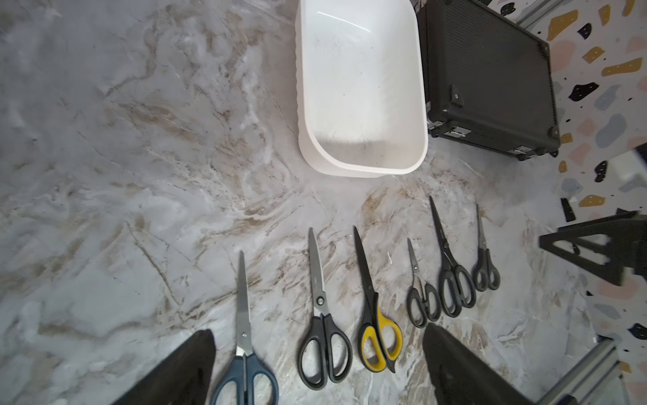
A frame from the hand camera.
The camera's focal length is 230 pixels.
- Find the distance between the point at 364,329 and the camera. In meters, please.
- Somewhere near 0.285 m.
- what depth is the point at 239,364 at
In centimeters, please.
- Its depth is about 23.0 cm.
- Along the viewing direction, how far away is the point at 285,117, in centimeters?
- The camera is 28.5 cm from the point at 285,117.
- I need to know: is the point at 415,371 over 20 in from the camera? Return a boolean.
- False
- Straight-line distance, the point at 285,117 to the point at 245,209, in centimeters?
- Estimated: 11.9 cm.
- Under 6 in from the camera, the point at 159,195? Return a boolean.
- False
